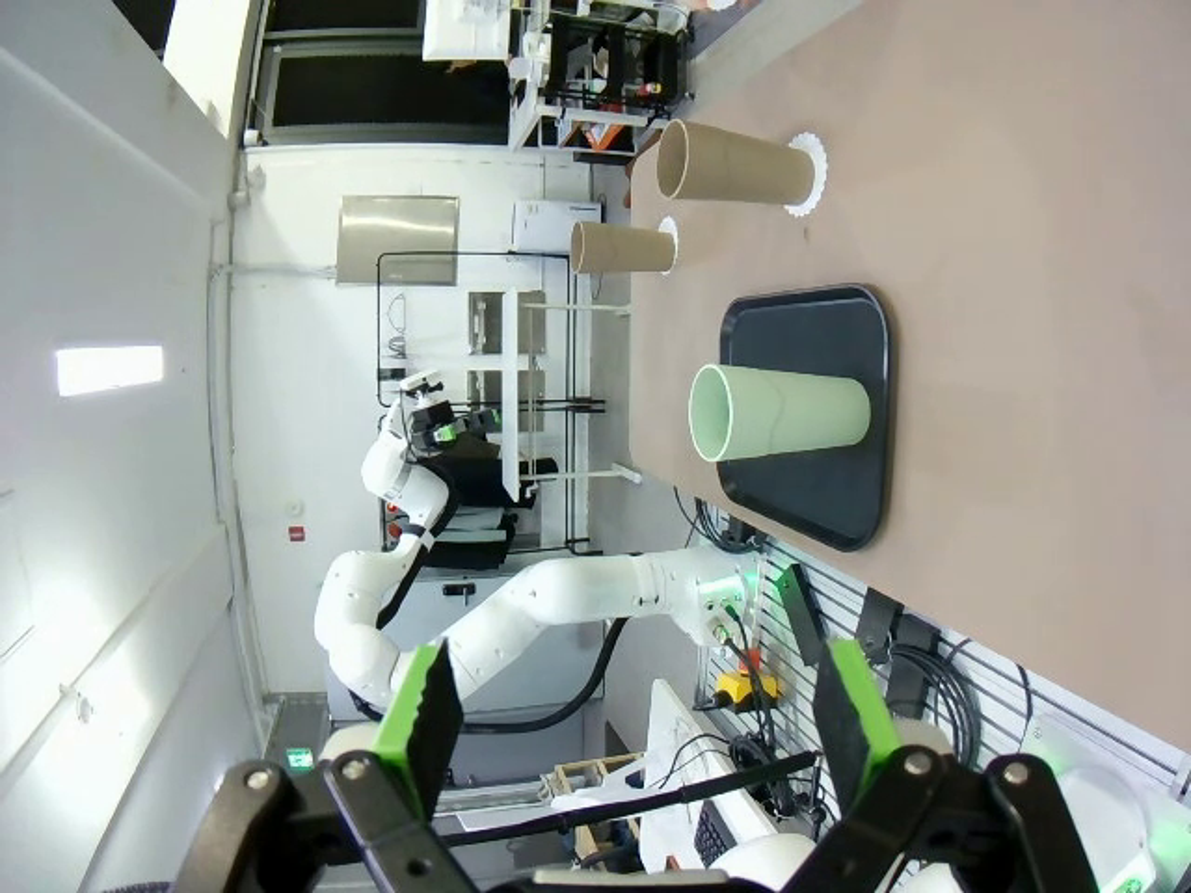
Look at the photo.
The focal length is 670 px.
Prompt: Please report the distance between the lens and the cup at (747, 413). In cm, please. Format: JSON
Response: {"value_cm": 55.2}

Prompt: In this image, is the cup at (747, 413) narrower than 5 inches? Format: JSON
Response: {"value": true}

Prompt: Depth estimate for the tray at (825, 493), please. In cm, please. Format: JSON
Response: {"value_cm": 68.1}

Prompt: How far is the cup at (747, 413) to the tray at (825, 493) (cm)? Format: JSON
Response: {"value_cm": 19.0}

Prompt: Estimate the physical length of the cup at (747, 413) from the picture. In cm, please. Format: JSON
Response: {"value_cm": 17.6}

